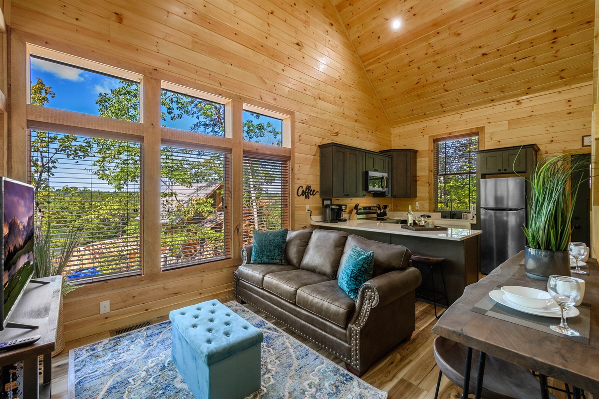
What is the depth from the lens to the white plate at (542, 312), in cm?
109.1
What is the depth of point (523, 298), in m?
1.20
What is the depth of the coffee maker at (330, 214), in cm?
477.0
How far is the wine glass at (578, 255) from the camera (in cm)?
170.9
